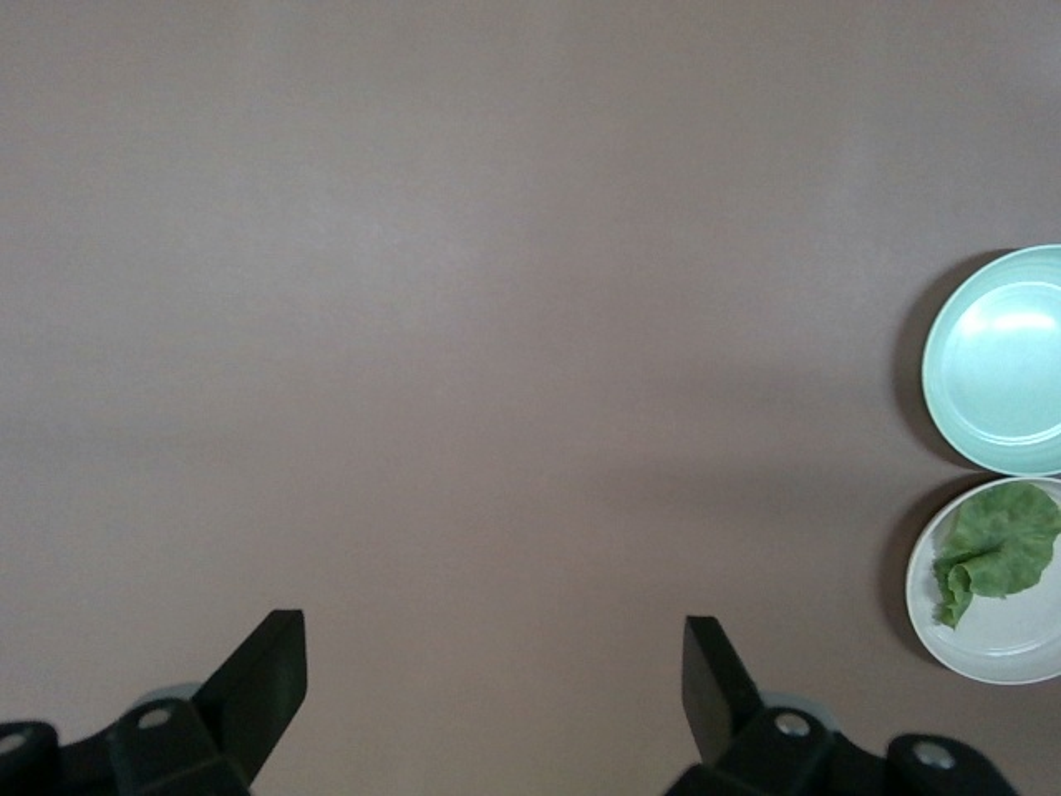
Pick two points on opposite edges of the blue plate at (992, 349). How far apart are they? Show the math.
Physical span ≈ 18.0 cm
Opposite edges: (991, 262), (991, 470)
Apparent span = 470 - 262 = 208 px
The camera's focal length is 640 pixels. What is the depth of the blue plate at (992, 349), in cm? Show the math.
Depth = focal length * physical span / apparent span = 640 * 18.0 / 208 = 55.4 cm
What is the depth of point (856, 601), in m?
0.605
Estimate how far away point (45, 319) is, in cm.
59.0
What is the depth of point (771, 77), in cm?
54.0
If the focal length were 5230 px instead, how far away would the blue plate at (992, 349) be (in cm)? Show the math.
Depth = focal length * physical span / apparent span = 5230 * 18.0 / 208 = 452.6 cm
